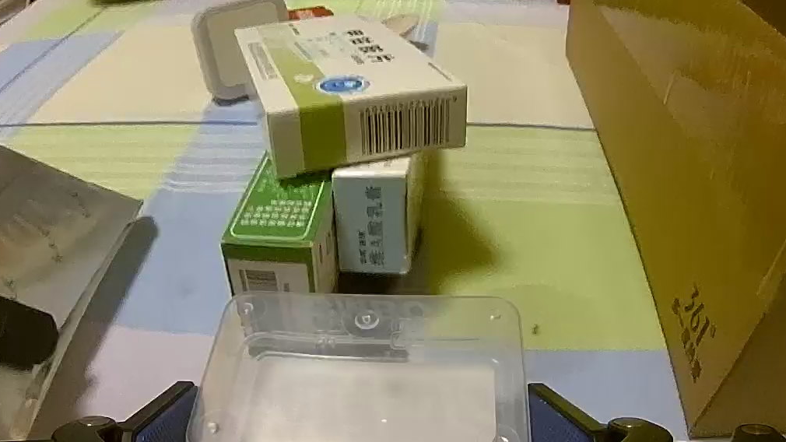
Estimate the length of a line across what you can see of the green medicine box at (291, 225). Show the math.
True size ≈ 3.6 cm
Edge pixels: (226, 227), (334, 224)
Size in the image = √((334 − 226)² + (227 − 224)²) = 108 px
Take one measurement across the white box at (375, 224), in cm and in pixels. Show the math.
True size ≈ 4.1 cm
Edge pixels: (373, 274), (378, 162)
Size in the image = √((378 − 373)² + (274 − 162)²) = 112 px
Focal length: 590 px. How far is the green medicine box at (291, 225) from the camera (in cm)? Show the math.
Distance from the camera = focal length × true size ÷ size in the image = 590 × 3.6 ÷ 108 = 19.7 cm
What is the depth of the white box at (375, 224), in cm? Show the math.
Distance from the camera = focal length × true size ÷ size in the image = 590 × 4.1 ÷ 112 = 21.6 cm
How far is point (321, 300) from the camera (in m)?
0.14
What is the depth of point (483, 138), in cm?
33.4
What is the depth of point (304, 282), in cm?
18.7
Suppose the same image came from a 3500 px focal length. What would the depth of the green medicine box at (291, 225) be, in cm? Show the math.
Distance from the camera = focal length × true size ÷ size in the image = 3500 × 3.6 ÷ 108 = 116.7 cm
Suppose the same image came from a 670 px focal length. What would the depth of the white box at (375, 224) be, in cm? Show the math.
Distance from the camera = focal length × true size ÷ size in the image = 670 × 4.1 ÷ 112 = 24.5 cm
